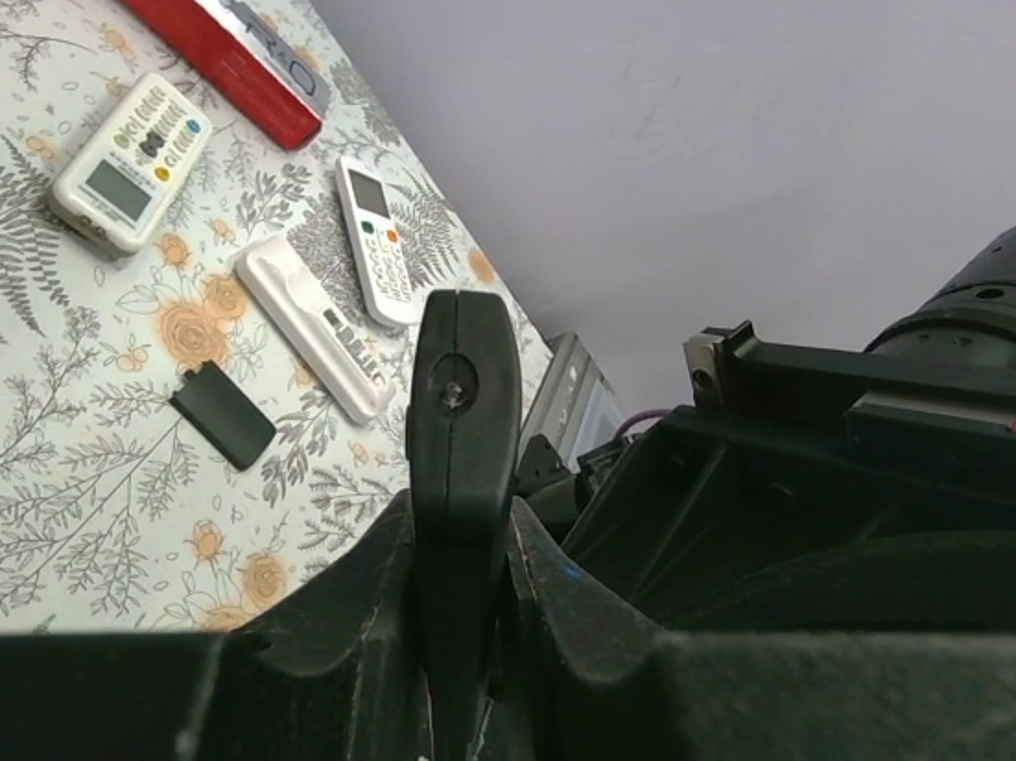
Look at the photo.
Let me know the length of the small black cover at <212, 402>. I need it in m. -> About 0.059 meters
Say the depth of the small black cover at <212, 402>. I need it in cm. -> About 39.3 centimeters
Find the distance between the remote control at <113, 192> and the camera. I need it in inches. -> About 14.6 inches
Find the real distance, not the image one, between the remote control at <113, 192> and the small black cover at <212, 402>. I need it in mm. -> About 119 millimeters
